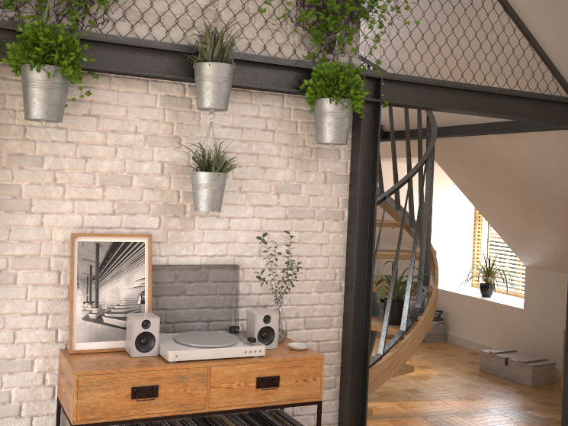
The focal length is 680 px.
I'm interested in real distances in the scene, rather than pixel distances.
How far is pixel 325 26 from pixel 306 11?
0.14m

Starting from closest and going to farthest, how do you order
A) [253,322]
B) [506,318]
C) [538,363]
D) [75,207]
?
1. [75,207]
2. [253,322]
3. [538,363]
4. [506,318]

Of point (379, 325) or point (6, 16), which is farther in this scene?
point (379, 325)

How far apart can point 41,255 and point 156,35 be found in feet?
4.16

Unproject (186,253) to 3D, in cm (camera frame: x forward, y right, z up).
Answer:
(363, -53, -22)

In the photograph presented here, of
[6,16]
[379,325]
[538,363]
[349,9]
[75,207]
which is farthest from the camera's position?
[538,363]

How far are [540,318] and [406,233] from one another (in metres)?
2.13

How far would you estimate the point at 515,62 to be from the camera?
16.3ft

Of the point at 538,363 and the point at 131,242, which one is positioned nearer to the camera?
the point at 131,242

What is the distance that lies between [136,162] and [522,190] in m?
4.12

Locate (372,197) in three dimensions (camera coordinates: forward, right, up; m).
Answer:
(4.09, 0.53, 0.10)

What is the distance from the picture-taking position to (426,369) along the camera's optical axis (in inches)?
282

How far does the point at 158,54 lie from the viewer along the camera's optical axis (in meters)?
3.45

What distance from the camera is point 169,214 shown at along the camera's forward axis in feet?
11.7

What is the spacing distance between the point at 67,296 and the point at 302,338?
1383 millimetres

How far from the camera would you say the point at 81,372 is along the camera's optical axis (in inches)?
116

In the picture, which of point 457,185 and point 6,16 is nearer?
point 6,16

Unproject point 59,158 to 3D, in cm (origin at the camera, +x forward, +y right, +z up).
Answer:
(329, -112, 27)

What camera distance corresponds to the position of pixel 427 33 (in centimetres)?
533

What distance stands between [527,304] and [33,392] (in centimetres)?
574

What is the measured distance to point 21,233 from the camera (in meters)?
3.23

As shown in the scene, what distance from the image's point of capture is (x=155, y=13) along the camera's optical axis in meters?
3.47

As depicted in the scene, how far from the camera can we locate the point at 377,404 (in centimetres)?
592
